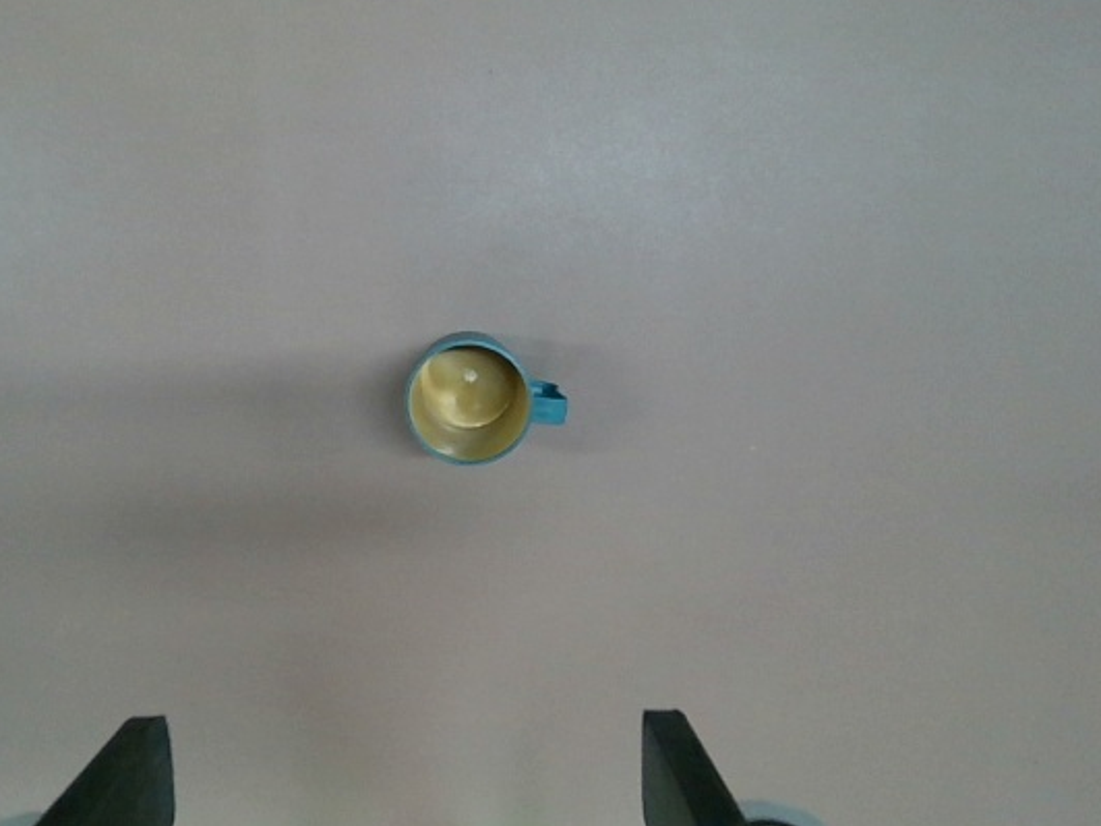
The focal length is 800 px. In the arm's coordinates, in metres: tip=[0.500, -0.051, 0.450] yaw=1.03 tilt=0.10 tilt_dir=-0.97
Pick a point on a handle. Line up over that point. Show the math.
Handle: at (549, 402)
Spot straight below the gripper: (464, 394)
Offset right in the image ≈ 0.061 m
Offset up in the image ≈ -0.002 m
Image right, in the arm's axes = (cos(yaw), sin(yaw)) = (cos(1.03), sin(1.03)) = (0.515, 0.857)
Image up, in the arm's axes = (-sin(yaw), cos(yaw)) = (-0.857, 0.515)
Move = offset right × image right + offset up × image up = 0.061 × (0.515, 0.857) + (-0.002) × (-0.857, 0.515) = (0.033, 0.051) m
New position = tip + move = (0.500, -0.051) + (0.033, 0.051) = (0.533, 0.000) m
Distance to move = √(0.033² + 0.051²) = 0.061 m
Already lined up (within 0.02 m)? 0.061 ≥ 0.02, so no
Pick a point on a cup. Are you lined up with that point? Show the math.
Cup: at (477, 402)
Spot straight below the gripper: (464, 394)
Offset right in the image ≈ 0.009 m
Offset up in the image ≈ -0.007 m
Image right, in the arm's axes = (cos(yaw), sin(yaw)) = (cos(1.03), sin(1.03)) = (0.515, 0.857)
Image up, in the arm's axes = (-sin(yaw), cos(yaw)) = (-0.857, 0.515)
Move = offset right × image right + offset up × image up = 0.009 × (0.515, 0.857) + (-0.007) × (-0.857, 0.515) = (0.011, 0.004) m
New position = tip + move = (0.500, -0.051) + (0.011, 0.004) = (0.511, -0.047) m
Distance to move = √(0.011² + 0.004²) = 0.012 m
Lined up (within 0.02 m)? 0.012 < 0.02, so yes
